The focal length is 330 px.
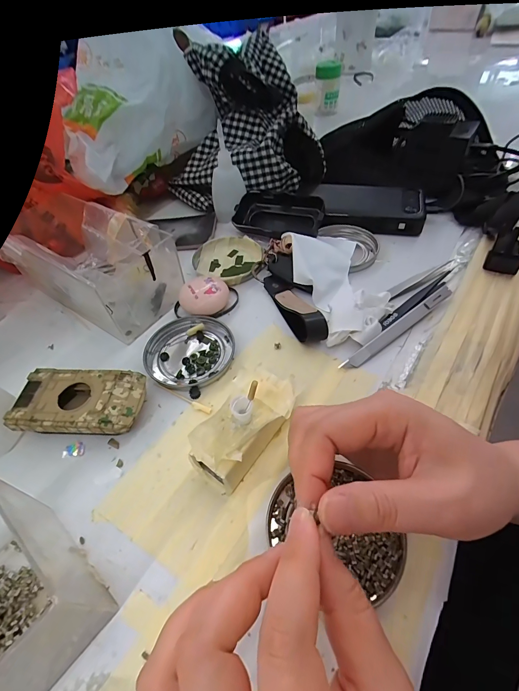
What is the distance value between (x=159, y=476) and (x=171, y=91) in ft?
1.414

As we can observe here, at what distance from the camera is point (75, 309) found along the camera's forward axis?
0.353m

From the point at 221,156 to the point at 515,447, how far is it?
1.277 ft

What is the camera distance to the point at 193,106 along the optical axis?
0.447 metres

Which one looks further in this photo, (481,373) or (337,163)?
(337,163)

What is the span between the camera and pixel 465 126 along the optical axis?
442 millimetres

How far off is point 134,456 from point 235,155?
0.365 m

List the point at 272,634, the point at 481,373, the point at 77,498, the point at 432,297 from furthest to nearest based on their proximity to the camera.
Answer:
the point at 432,297 → the point at 481,373 → the point at 77,498 → the point at 272,634

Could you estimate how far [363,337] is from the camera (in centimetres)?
28.7

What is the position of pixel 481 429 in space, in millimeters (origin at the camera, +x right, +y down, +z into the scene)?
(159, 61, 241)

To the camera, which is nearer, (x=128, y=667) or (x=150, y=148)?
(x=128, y=667)

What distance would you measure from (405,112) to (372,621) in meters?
0.598

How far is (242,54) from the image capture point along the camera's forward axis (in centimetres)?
43.8

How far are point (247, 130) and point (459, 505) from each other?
0.470 meters

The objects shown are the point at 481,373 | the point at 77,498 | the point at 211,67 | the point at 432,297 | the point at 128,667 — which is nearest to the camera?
the point at 128,667

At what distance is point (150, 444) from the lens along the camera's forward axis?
25.2 centimetres

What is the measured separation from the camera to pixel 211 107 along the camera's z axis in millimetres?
468

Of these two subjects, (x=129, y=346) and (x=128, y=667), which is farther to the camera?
(x=129, y=346)

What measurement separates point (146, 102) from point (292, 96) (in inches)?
8.52

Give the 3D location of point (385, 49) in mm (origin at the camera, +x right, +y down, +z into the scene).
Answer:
(346, -816, 920)

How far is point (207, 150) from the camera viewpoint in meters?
0.452

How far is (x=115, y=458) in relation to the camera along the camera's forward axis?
246mm

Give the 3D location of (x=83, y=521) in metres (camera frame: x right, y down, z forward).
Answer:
(-0.116, 0.115, 0.219)
